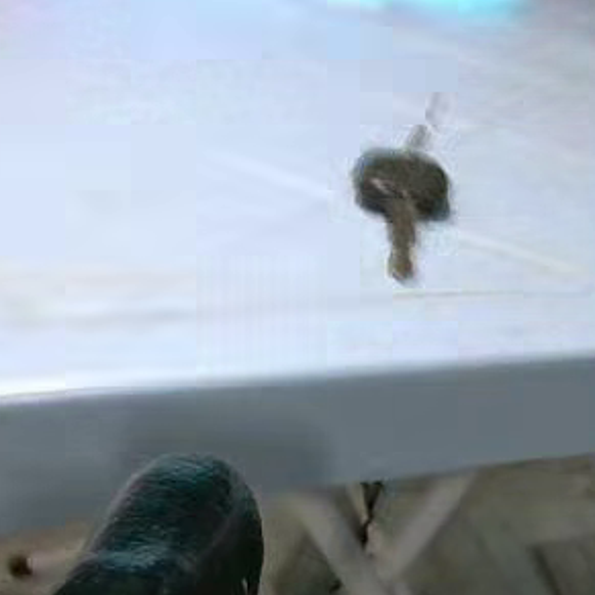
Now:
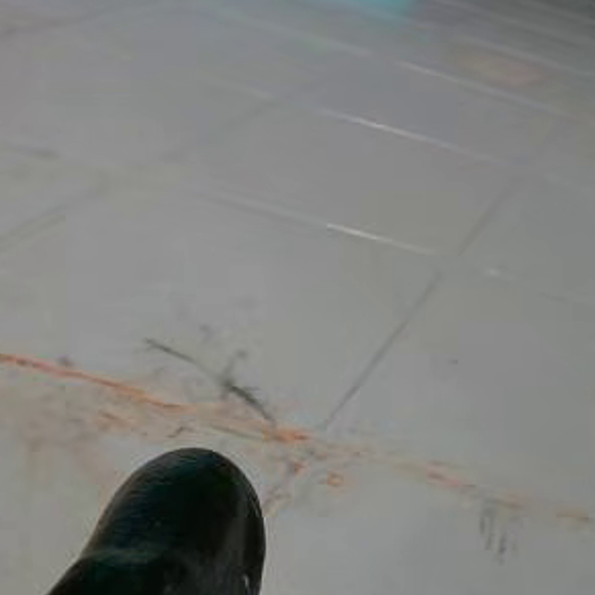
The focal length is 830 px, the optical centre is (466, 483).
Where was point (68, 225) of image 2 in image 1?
out of view
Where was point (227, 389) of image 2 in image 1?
out of view
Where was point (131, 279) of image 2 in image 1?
out of view
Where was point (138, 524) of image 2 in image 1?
on the gripper
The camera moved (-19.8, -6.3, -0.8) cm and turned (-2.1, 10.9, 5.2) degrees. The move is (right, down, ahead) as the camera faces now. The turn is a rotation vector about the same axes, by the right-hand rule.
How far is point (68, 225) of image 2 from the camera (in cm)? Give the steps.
Match in image 1: out of view, so can't triangulate
Depth by eye ≈ 24.1 cm
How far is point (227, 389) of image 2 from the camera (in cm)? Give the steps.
Match in image 1: out of view, so can't triangulate
Depth by eye ≈ 20.1 cm
